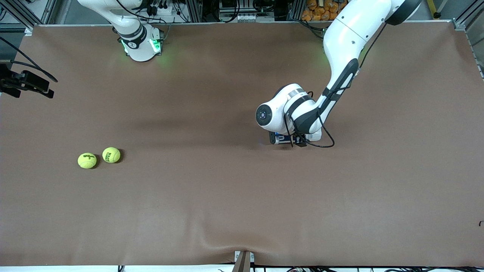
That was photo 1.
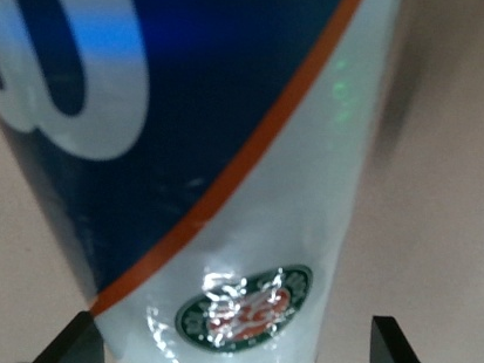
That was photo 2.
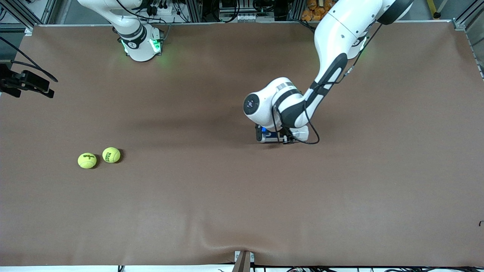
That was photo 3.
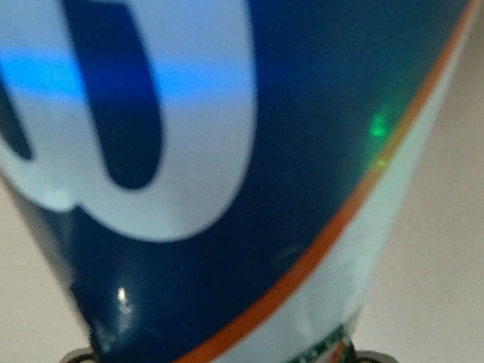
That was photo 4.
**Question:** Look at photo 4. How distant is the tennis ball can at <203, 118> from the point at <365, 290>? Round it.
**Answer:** Around 7 inches.

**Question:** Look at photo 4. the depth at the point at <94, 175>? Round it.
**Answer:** The depth is 3 inches.

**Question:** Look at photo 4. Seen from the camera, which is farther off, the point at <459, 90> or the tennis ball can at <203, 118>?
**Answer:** It's the point at <459, 90>.

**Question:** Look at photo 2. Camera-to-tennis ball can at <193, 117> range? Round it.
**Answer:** Somewhere near 3 inches.

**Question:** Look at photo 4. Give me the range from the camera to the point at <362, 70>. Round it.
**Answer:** Looks like 3 inches.

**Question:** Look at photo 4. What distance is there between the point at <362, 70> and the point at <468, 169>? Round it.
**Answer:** They're about 5 inches apart.

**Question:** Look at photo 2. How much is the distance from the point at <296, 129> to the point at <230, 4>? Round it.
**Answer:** They're about 1 inch apart.

